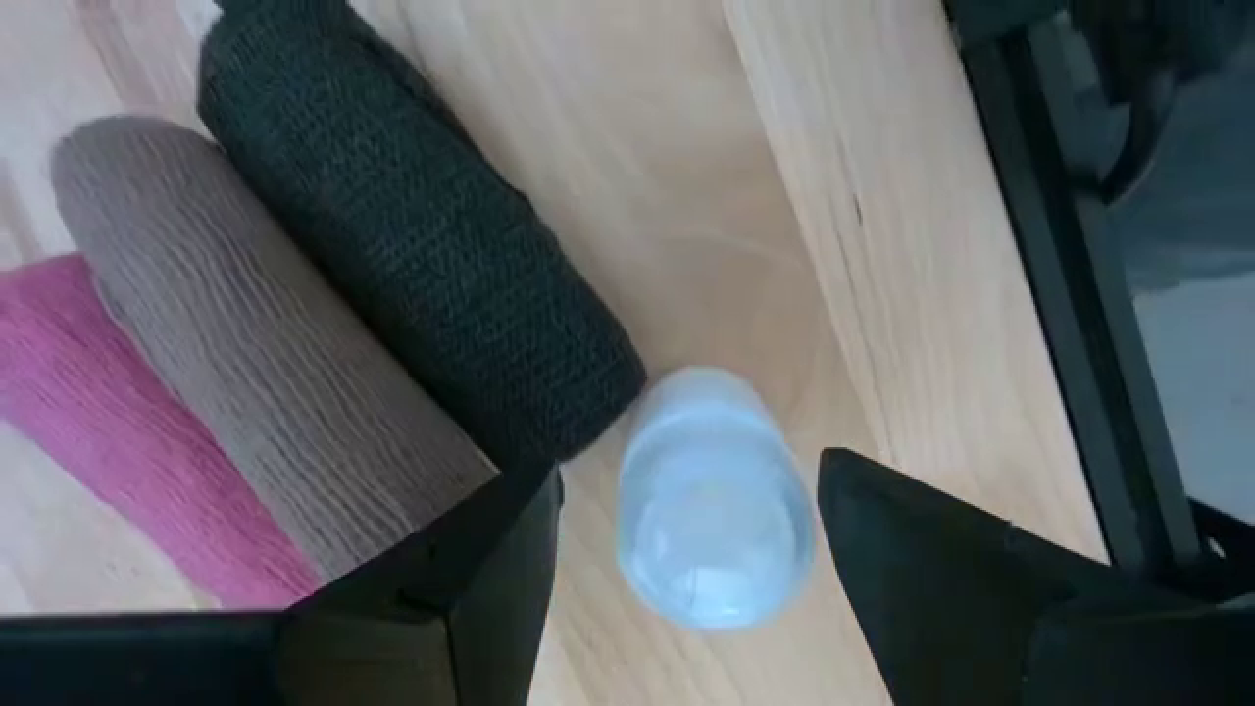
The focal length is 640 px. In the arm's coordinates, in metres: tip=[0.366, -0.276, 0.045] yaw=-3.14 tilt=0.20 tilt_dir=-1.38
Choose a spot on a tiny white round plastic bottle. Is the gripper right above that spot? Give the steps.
Tiny white round plastic bottle: at (712, 501)
Where the gripper would land: (691, 470)
Offset right in the picture ≈ 0.003 m
Offset up in the picture ≈ -0.004 m
Picture right, in the arm's axes = (cos(yaw), sin(yaw)) = (cos(-3.14), sin(-3.14)) = (-1.000, -0.002)
Picture up, in the arm's axes = (-sin(yaw), cos(yaw)) = (0.002, -1.000)
Move = offset right × picture right + offset up × picture up = 0.003 × (-1.000, -0.002) + (-0.004) × (0.002, -1.000) = (-0.003, 0.004) m
New position = tip + move = (0.366, -0.276) + (-0.003, 0.004) = (0.363, -0.272) m
Distance to move = √((-0.003)² + 0.004²) = 0.005 m
Lined up (within 0.02 m)? 0.005 < 0.02, so yes
